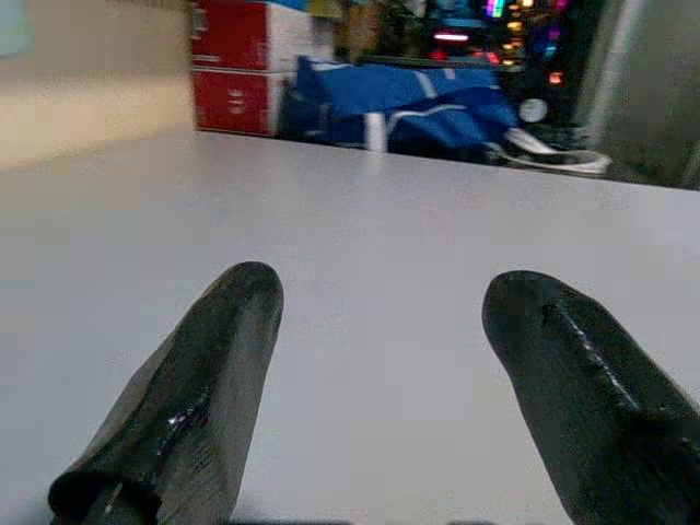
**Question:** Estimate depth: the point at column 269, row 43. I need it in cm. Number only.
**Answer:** 73.6

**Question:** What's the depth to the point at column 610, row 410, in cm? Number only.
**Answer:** 6.1

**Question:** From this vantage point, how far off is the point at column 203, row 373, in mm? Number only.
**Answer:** 62

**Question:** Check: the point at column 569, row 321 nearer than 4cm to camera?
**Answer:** nope

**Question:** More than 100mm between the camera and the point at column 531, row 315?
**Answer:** nope

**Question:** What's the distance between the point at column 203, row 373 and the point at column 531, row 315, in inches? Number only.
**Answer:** 2.3

